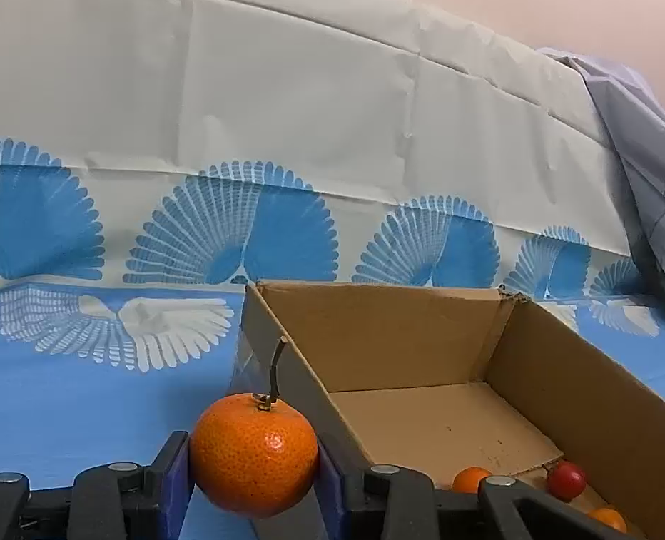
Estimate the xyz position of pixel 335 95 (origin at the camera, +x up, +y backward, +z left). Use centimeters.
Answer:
(22.6, -66.7, -0.8)

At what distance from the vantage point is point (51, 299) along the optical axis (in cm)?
52.3

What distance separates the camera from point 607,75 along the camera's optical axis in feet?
3.079

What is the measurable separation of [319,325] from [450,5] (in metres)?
0.738

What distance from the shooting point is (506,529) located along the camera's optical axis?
0.076 metres

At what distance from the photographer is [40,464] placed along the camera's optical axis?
327mm

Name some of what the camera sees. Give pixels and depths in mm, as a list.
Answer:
- blue cloth (0, 402): 368 mm

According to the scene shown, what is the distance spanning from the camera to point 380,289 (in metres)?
0.440

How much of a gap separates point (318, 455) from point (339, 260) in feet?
1.916

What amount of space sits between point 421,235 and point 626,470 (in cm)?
46.2

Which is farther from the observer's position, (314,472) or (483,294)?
(483,294)

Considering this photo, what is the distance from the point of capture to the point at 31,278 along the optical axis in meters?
0.519

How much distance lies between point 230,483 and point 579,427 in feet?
1.332

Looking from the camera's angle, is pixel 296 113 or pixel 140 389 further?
pixel 296 113

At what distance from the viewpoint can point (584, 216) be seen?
96.0 cm

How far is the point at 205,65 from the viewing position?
0.573 metres

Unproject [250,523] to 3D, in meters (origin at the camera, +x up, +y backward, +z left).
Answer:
(-0.177, -0.338, 0.054)

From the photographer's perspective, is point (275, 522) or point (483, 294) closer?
point (275, 522)
